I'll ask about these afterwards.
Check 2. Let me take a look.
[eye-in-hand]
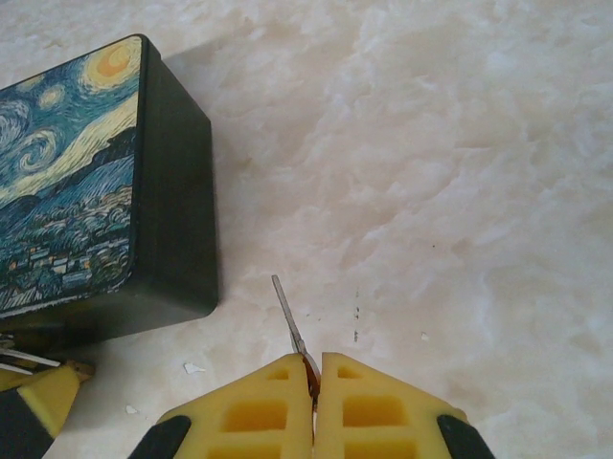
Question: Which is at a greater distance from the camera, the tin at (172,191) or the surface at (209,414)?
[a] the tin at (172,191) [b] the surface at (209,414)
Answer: [a] the tin at (172,191)

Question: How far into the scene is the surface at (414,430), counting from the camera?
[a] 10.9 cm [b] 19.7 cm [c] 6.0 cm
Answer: [c] 6.0 cm

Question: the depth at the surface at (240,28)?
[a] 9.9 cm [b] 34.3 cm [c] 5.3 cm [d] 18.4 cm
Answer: [b] 34.3 cm

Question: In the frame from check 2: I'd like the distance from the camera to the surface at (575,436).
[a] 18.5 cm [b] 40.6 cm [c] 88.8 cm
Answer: [a] 18.5 cm

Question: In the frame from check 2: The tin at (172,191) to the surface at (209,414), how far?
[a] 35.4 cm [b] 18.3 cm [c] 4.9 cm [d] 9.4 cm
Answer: [b] 18.3 cm

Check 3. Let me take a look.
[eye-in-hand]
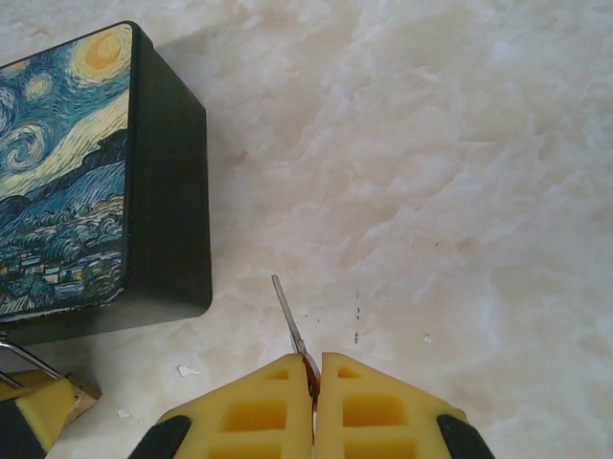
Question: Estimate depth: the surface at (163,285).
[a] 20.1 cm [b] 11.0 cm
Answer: [a] 20.1 cm

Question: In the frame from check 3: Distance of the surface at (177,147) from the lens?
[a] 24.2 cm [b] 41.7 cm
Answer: [a] 24.2 cm

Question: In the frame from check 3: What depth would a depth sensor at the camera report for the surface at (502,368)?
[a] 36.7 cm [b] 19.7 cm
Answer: [b] 19.7 cm

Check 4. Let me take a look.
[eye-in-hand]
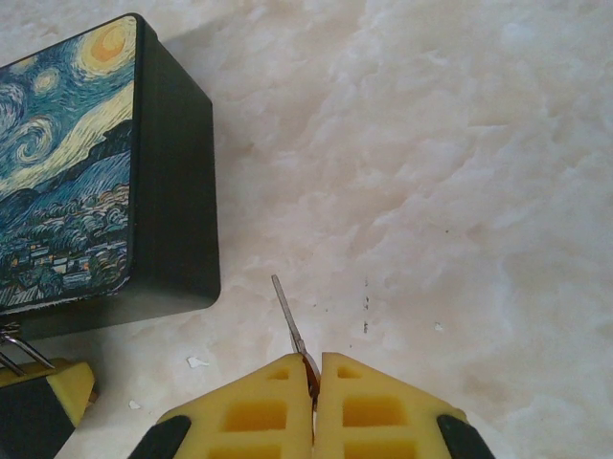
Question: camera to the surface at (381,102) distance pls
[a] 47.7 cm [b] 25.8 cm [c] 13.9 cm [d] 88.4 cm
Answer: [b] 25.8 cm

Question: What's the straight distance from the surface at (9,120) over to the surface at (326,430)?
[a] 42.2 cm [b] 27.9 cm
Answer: [b] 27.9 cm

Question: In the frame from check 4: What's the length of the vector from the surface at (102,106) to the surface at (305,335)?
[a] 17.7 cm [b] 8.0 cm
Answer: [a] 17.7 cm

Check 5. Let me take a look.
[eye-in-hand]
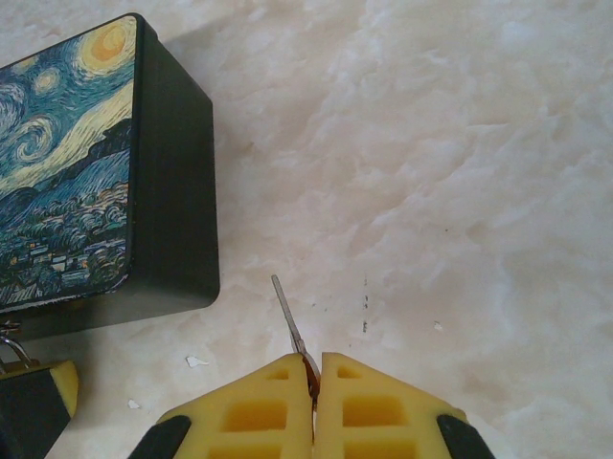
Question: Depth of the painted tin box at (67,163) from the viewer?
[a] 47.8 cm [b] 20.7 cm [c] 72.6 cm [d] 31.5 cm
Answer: [b] 20.7 cm

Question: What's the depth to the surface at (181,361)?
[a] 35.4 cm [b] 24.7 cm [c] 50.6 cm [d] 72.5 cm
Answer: [b] 24.7 cm

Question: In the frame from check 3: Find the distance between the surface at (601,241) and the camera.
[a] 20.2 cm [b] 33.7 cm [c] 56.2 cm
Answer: [a] 20.2 cm

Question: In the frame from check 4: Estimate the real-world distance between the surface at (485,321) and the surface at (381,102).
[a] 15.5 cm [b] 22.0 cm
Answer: [a] 15.5 cm

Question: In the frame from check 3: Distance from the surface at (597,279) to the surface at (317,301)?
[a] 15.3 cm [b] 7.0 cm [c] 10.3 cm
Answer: [a] 15.3 cm

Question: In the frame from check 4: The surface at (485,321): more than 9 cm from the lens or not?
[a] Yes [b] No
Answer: [a] Yes

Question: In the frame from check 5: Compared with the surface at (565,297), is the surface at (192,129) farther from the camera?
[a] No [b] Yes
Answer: [b] Yes

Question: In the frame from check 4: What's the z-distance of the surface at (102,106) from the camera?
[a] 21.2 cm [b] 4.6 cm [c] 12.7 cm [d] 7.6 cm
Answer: [a] 21.2 cm

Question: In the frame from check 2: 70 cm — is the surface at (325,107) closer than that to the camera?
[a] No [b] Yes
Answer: [b] Yes

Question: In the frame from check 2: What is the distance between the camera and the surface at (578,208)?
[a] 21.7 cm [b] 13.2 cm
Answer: [a] 21.7 cm

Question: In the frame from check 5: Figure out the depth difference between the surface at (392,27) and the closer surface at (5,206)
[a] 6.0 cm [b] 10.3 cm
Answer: [a] 6.0 cm

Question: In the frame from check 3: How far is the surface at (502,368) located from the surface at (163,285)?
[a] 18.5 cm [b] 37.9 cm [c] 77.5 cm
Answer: [a] 18.5 cm

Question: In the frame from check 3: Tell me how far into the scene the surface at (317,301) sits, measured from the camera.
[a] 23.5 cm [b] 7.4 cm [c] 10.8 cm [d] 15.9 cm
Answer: [a] 23.5 cm

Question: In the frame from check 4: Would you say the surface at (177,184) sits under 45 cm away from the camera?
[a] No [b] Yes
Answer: [b] Yes

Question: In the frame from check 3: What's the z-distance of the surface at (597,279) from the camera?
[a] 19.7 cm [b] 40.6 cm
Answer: [a] 19.7 cm

